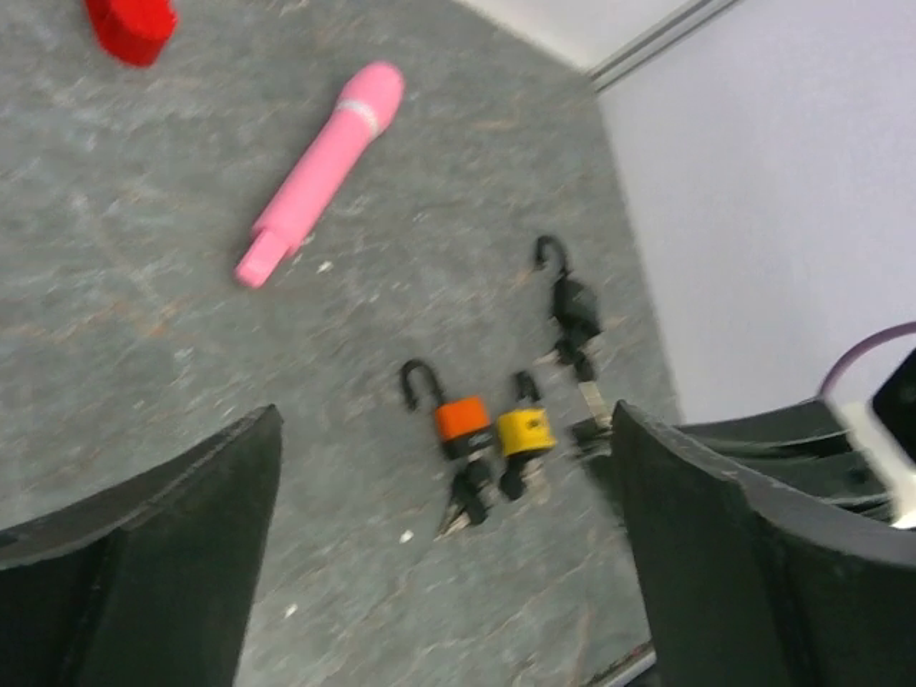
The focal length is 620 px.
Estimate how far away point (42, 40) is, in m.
0.359
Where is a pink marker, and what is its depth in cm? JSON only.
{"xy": [368, 100], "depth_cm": 48.0}
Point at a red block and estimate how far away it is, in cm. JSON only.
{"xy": [123, 27], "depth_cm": 36.7}
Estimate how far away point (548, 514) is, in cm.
55.1
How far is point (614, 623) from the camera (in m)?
0.571
